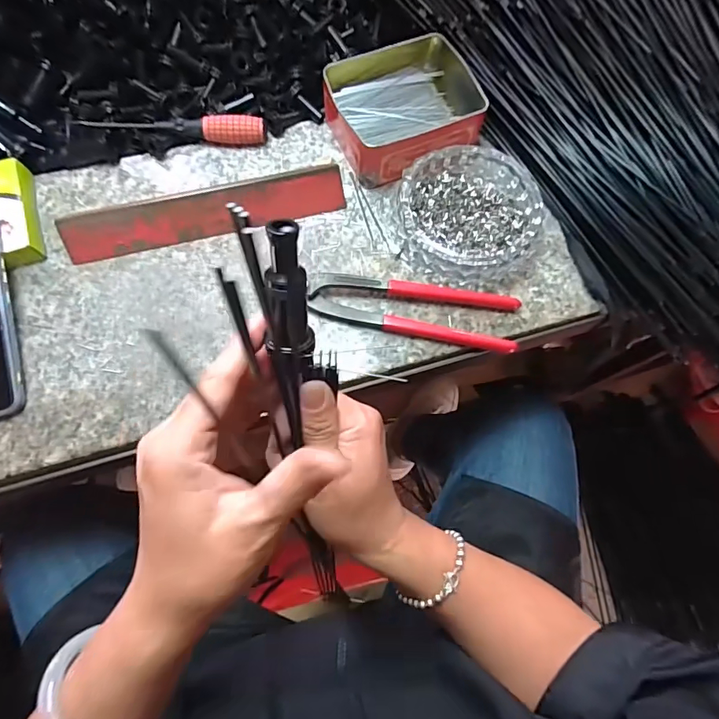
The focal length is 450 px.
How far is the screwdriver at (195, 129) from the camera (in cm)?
40.0
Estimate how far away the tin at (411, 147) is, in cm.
40.5
